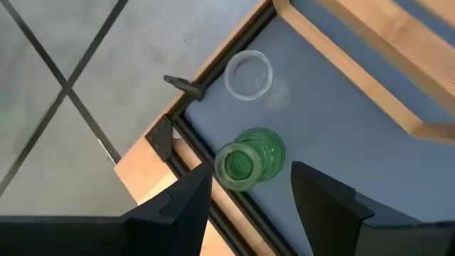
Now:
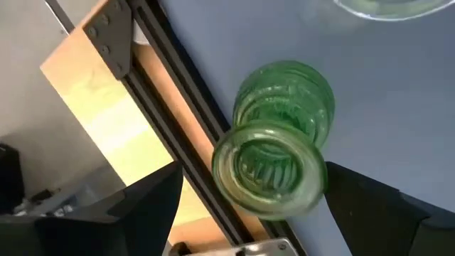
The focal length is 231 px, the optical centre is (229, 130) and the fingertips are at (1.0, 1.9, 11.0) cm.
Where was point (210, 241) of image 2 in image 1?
out of view
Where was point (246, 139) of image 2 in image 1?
[228, 153]
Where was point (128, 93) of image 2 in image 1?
[169, 169]
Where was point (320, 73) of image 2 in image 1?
[275, 132]
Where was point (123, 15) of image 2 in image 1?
[166, 125]
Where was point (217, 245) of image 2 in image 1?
out of view
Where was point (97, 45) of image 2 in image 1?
[153, 145]
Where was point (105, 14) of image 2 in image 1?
[157, 127]
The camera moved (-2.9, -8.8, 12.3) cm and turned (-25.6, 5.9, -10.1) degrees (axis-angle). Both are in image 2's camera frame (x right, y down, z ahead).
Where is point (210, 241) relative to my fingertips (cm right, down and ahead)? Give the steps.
Same point in image 1: out of view, so can't triangulate
Depth by eye ≈ 29.7 cm
Right of the camera = (x − centre x) × depth / focal length = (210 − 229) × 29.7 / 231 = -2.4 cm
Down from the camera = (y − centre y) × depth / focal length = (241 − 130) × 29.7 / 231 = 14.3 cm
Offset = (right, down, depth) − fingertips = (-2.4, 14.3, 29.7) − (1.0, 1.9, 11.0) = (-3.4, 12.4, 18.7) cm
Between the fingers? no
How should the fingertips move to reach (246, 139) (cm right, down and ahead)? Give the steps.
Same point in image 1: (228, 153)
Lens distortion: small
Without the rotation = (228, 153) rotated by (25.6, -5.9, 10.1) degrees = (208, 44)
Parallax in y = 44 − 139 = -95 px
Pixels from centre = 44 − 130 = -86 px
Depth = (focal length × move down − pixels from centre × move ahead) / parallax = (231 × (-8.8) − (-86) × 12.3) / (-95) = (-2032.8 − (-1057.8)) / (-95) = -975 / (-95) = 10.3 cm
Right of the camera = (x − centre x) × depth / focal length = (246 − 229) × 10.3 / 231 = 0.8 cm
Down from the camera = (y − centre y) × depth / focal length = (139 − 130) × 10.3 / 231 = 0.4 cm
Offset = (right, down, depth) − fingertips = (0.8, 0.4, 10.3) − (1.0, 1.9, 11.0) = (-0.2, -1.5, -0.7) cm
Between the fingers? maybe
